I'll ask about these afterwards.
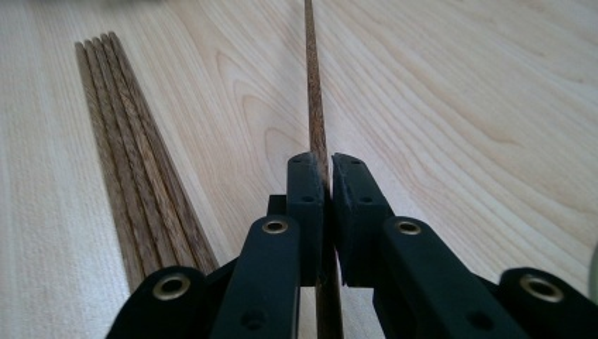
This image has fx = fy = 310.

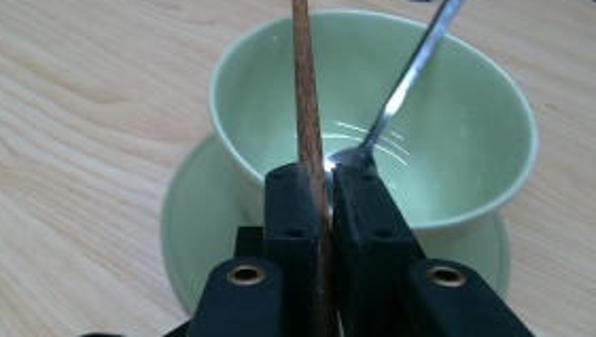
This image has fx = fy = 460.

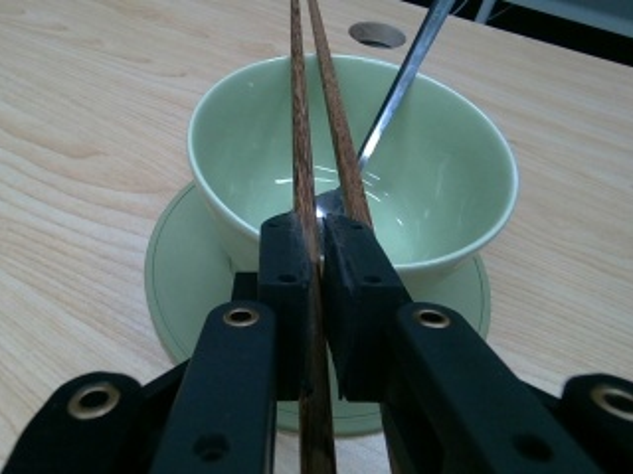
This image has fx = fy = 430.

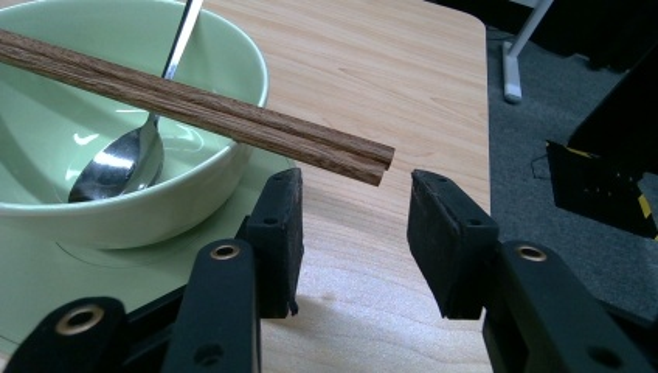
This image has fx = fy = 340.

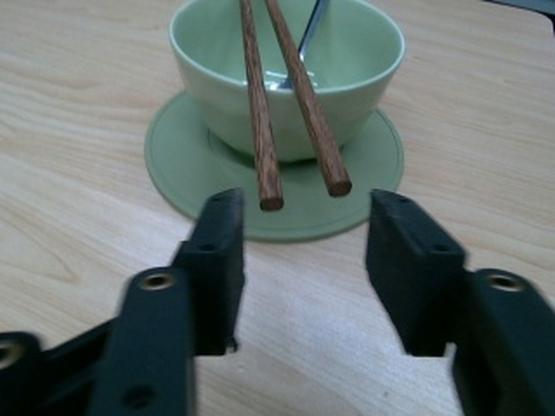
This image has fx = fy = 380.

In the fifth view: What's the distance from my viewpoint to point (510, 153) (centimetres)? Approx. 24.8 centimeters
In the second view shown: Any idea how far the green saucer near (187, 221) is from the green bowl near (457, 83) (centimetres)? Approx. 13.5 centimeters
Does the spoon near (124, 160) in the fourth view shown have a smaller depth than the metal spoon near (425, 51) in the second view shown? Yes
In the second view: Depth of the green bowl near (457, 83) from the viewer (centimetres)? Approx. 20.7 centimeters
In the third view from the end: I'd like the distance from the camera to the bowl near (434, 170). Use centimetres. Approx. 20.1 centimeters
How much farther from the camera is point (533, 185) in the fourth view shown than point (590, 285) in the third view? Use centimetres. 90.8 centimeters
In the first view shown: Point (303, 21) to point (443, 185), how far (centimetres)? Approx. 16.1 centimeters
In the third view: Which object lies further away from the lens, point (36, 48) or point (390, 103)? Point (36, 48)
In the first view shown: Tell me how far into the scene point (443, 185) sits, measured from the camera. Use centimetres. Approx. 16.3 centimeters
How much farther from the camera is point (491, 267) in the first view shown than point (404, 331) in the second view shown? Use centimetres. 6.5 centimeters
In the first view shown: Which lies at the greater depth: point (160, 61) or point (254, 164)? Point (160, 61)
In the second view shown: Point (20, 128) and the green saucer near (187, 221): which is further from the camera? Point (20, 128)
